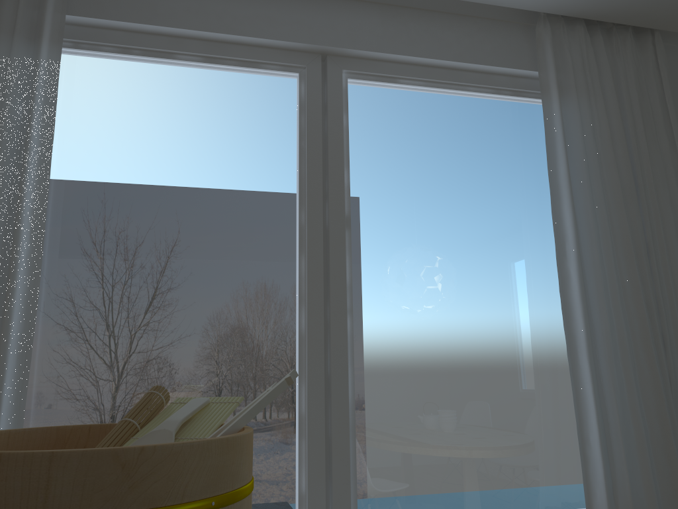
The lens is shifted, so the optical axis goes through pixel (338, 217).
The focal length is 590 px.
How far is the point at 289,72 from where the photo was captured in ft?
7.97

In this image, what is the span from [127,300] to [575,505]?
73.1 inches

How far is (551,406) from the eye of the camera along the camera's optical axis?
2.34 meters

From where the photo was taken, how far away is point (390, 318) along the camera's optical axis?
2272 mm

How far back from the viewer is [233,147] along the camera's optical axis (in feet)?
7.54

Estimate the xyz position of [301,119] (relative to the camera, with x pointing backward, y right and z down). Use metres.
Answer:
(-2.38, -0.15, -0.40)

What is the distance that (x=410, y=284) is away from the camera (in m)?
2.33

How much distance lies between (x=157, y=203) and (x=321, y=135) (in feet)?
2.27

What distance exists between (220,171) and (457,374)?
47.7 inches

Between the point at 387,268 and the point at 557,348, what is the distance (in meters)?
0.79

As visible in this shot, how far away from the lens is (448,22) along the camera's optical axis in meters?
2.60

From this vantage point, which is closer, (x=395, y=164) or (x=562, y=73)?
(x=395, y=164)

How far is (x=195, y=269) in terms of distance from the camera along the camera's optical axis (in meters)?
2.14

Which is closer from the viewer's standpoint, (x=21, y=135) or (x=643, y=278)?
(x=21, y=135)

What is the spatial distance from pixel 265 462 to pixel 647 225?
1811 mm

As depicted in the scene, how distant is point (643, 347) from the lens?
228 cm

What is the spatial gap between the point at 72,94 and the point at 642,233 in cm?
233

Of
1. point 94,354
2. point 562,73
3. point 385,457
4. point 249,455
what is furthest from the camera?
point 562,73

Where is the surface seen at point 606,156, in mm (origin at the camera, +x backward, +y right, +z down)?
(-2522, 1152, -264)

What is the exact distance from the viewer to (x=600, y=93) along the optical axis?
2.60 metres

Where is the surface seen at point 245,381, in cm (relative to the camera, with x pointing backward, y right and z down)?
(-208, -33, 58)

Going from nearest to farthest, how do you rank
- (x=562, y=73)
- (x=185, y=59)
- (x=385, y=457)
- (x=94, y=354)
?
(x=94, y=354) → (x=385, y=457) → (x=185, y=59) → (x=562, y=73)

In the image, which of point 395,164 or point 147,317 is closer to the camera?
point 147,317
